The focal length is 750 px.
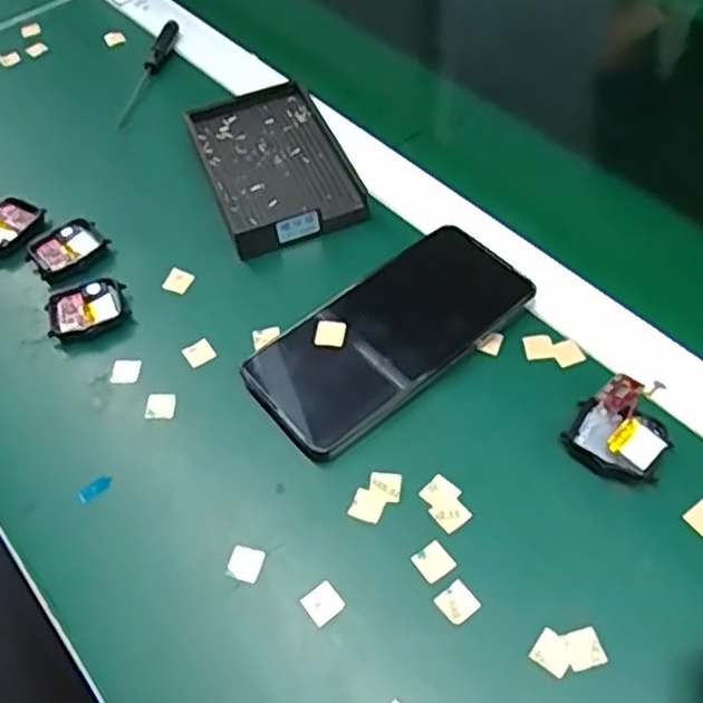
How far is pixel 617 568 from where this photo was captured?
0.346m

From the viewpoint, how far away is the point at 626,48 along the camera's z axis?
3.980 feet

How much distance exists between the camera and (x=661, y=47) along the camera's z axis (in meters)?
1.193

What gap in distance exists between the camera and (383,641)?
1.100ft

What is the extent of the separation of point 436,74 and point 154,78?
598 mm

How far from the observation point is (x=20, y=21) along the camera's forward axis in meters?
0.670

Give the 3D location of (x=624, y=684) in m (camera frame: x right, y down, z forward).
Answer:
(0.115, 0.141, 0.316)

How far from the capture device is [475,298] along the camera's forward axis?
424mm

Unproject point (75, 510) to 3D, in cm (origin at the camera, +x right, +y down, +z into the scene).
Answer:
(-14.2, 8.2, 38.4)

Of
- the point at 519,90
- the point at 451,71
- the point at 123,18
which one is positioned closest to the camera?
the point at 123,18

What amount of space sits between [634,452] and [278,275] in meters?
0.239

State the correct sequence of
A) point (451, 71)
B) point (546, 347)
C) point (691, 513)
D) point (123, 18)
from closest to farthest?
1. point (691, 513)
2. point (546, 347)
3. point (123, 18)
4. point (451, 71)

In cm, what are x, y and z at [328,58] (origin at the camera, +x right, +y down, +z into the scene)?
(-6.0, -76.2, 194.5)

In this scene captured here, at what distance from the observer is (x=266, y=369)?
417 mm

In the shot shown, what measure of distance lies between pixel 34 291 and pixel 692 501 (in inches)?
15.62

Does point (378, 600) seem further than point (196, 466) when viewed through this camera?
No

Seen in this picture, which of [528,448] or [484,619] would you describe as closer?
[484,619]

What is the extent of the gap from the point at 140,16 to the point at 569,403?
540mm

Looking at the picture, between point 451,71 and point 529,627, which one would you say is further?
point 451,71

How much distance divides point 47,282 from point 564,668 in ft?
1.216

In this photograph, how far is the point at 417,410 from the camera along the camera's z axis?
0.401m

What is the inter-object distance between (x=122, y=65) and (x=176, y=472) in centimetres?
39.3

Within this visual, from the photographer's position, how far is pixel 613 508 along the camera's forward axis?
14.33 inches
